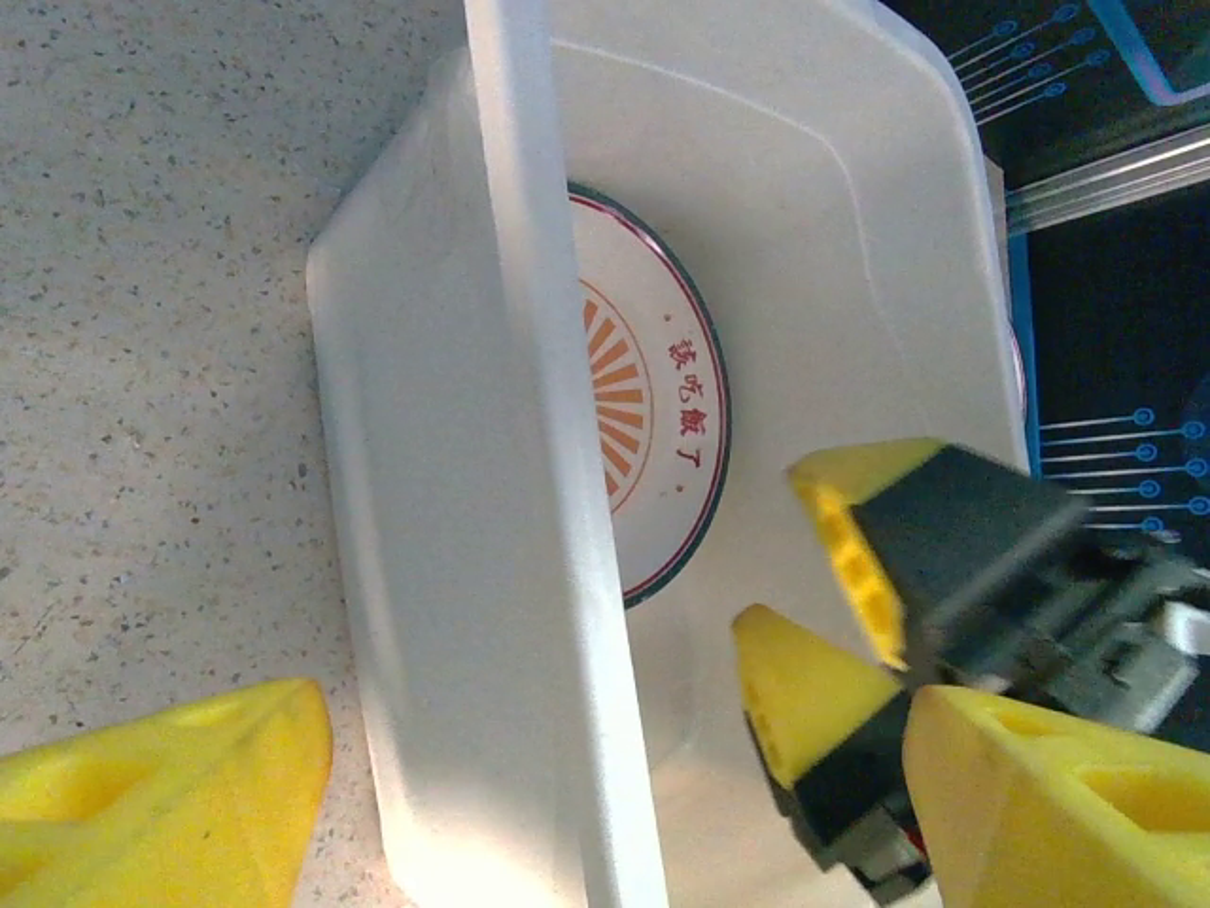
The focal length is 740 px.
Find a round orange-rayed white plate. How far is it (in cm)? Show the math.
Position in the image: (653, 345)
Edge pixels: (638, 217), (683, 564)
Apparent size = √((683 - 638)² + (564 - 217)²) = 350 px
Physical size ≈ 15.8 cm
Depth = focal length × physical size / apparent size = 740 × 15.8 / 350 = 33.4 cm
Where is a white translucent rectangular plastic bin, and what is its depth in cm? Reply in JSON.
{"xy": [791, 140], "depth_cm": 29.7}
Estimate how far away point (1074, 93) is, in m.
0.67
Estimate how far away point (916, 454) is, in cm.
18.7
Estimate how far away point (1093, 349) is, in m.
0.78
